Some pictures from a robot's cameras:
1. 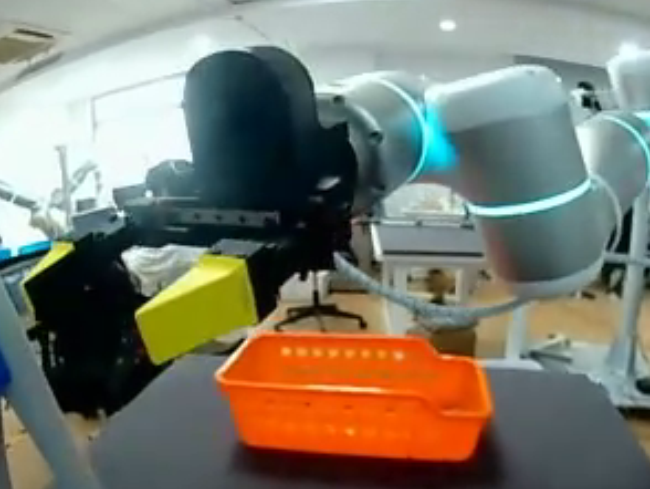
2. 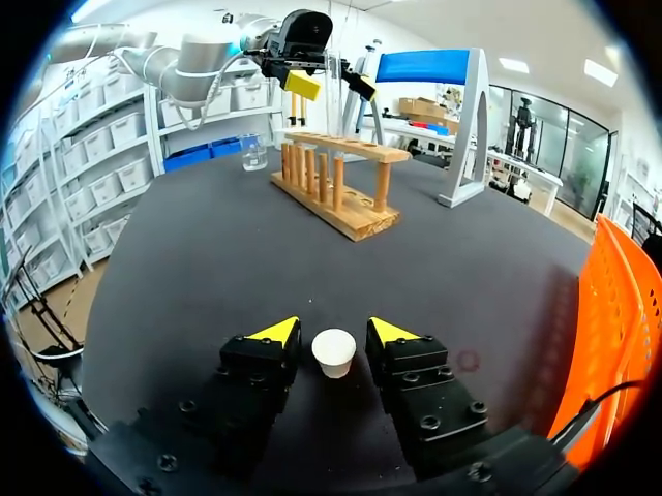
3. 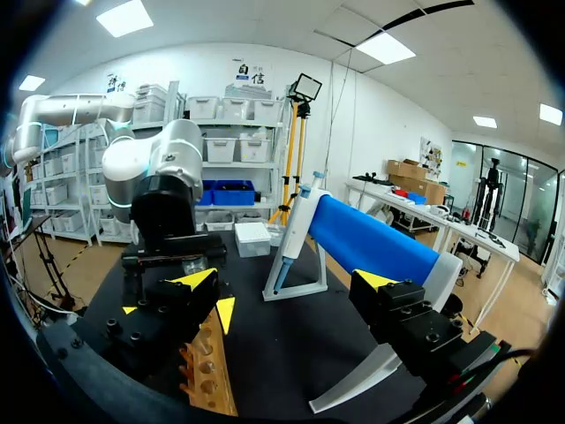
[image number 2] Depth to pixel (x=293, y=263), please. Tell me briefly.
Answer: Somewhere near 19.0 centimeters.
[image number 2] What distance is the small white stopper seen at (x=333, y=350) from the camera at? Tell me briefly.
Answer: The small white stopper seen at (x=333, y=350) sits about 9.4 centimeters away.
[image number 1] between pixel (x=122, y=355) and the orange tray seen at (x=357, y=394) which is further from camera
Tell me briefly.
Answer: Pixel (x=122, y=355) is further away.
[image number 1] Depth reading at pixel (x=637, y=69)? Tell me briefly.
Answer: About 49.0 centimeters from the camera.
